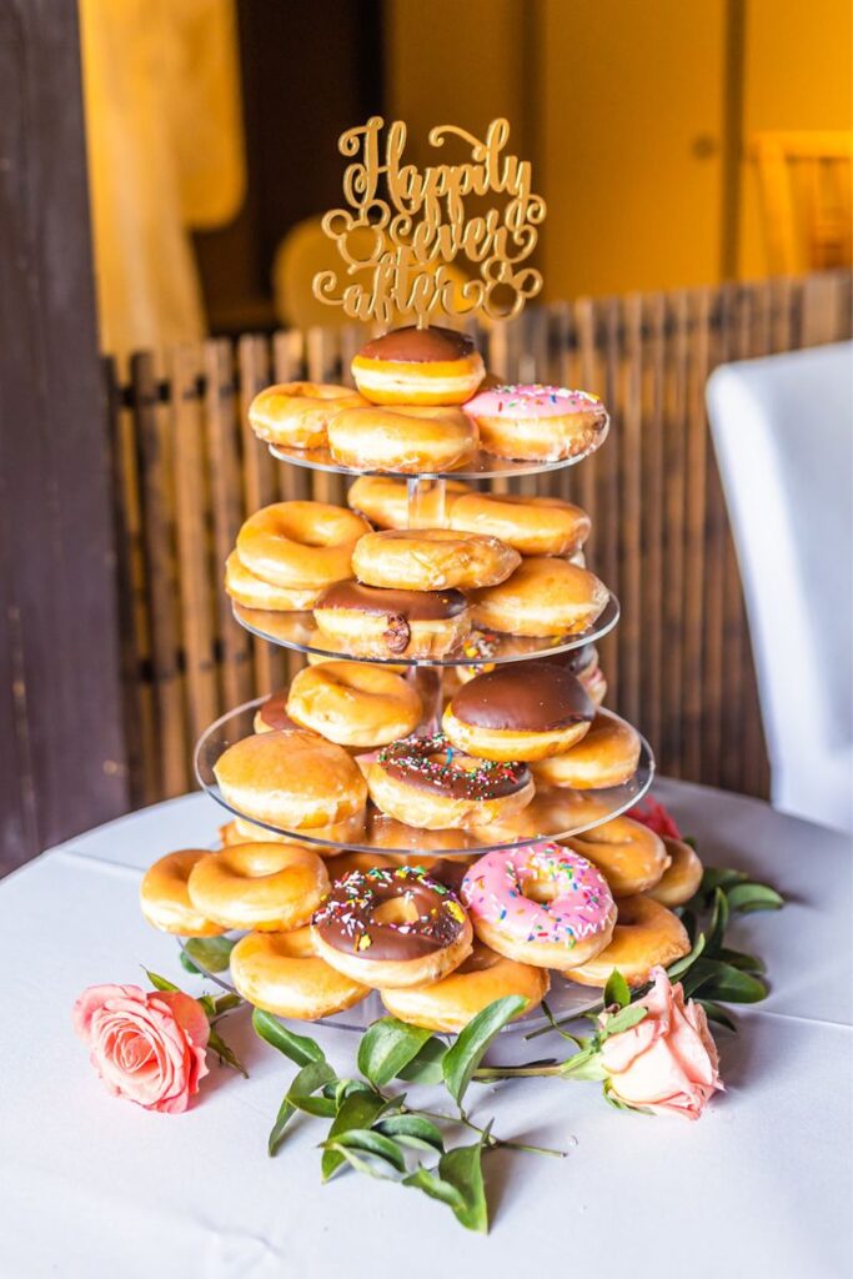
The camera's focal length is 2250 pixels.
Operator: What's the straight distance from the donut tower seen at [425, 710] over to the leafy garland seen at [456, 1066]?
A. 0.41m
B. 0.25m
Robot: B. 0.25m
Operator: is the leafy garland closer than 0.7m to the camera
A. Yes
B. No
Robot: B. No
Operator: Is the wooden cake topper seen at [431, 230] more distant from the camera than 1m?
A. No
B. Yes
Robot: B. Yes
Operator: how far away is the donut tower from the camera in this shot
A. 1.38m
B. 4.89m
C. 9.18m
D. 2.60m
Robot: A. 1.38m
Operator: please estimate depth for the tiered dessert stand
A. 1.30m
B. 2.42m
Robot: A. 1.30m
